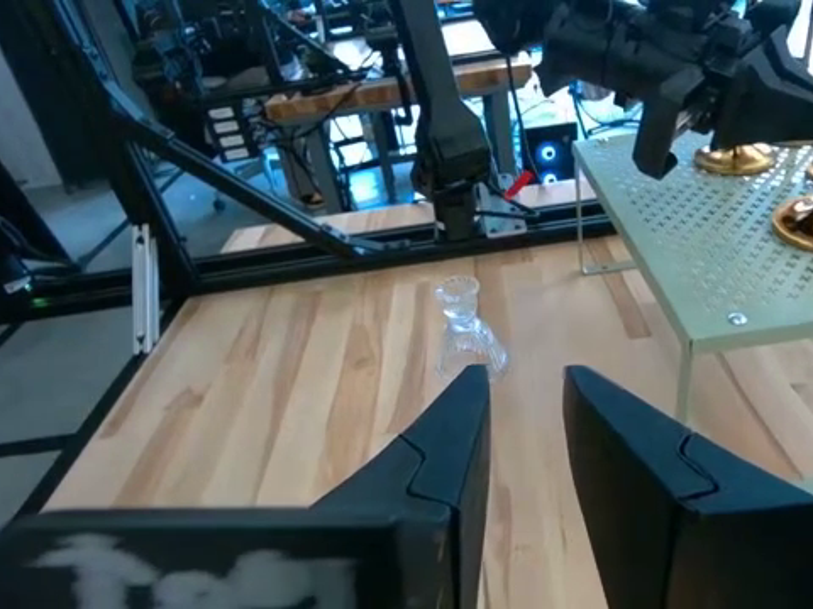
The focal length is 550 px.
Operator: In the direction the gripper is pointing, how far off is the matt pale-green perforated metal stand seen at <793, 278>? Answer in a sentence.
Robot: The approach-axis offset between the TCP and the matt pale-green perforated metal stand seen at <793, 278> is 0.21 m.
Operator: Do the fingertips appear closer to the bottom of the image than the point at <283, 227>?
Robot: Yes.
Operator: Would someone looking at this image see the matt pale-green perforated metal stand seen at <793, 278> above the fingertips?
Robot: Yes.
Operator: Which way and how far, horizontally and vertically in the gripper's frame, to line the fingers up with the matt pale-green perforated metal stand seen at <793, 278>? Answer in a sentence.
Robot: The sideways and vertical offset from the gripper's axis to the matt pale-green perforated metal stand seen at <793, 278> is 0.17 m right and 0.04 m down.
